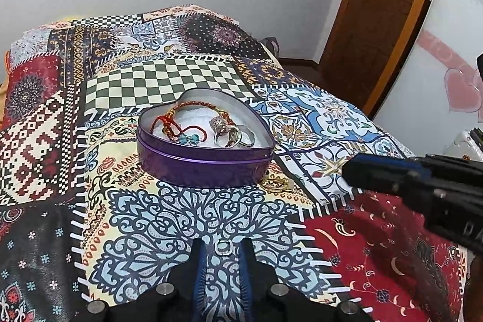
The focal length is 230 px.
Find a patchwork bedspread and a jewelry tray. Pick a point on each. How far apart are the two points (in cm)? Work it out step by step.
Patchwork bedspread: pixel (51, 219), depth ~ 12.9 cm
Jewelry tray: pixel (186, 166), depth ~ 14.6 cm
Gap in the image plane ~ 10.8 cm
Depth gap = 14.6 - 12.9 = 1.7 cm
Straight-line distance = sqrt(gap in the image plane**2 + depth gap**2) = sqrt(10.8**2 + 1.7**2) = 10.9 cm
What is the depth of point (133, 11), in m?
0.95
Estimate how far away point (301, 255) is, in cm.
12.7
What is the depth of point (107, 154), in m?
0.16
